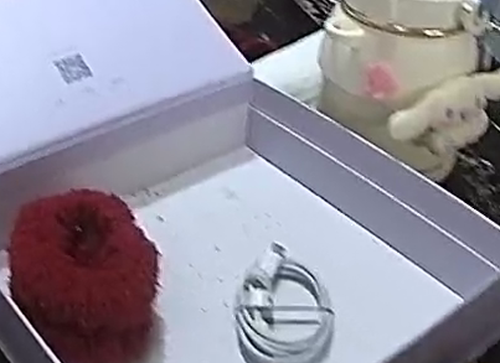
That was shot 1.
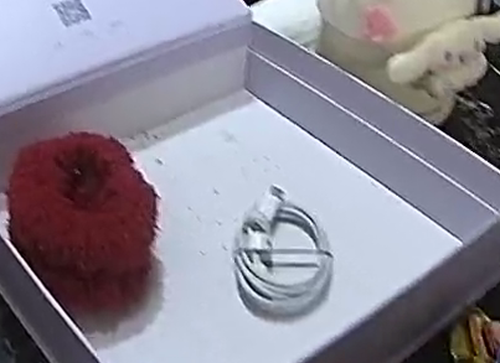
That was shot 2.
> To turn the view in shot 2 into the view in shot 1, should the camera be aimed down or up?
up
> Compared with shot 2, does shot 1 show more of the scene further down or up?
up
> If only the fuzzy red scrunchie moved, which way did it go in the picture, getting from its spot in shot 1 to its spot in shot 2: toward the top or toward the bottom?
toward the top
